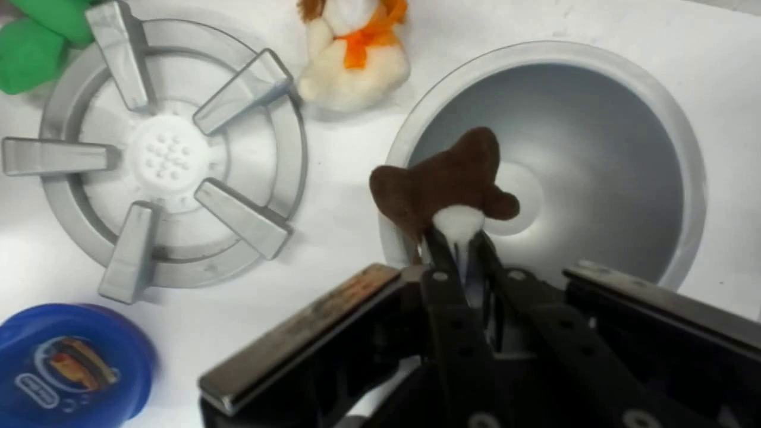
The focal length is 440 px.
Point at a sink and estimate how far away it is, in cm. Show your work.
Position in the image: (612, 148)
Opposite edges: (458, 67), (691, 264)
Size in the image = sqrt((691 - 458)^2 + (264 - 67)^2) = 305 px
True size: about 14.8 cm
Depth = focal length * true size / size in the image = 440 * 14.8 / 305 = 21.4 cm
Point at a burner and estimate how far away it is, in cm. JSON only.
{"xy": [167, 154], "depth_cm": 21.4}
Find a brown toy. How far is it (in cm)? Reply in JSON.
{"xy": [445, 178], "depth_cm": 17.4}
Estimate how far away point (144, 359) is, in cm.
22.6
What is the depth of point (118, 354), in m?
0.21
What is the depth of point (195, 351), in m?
0.24
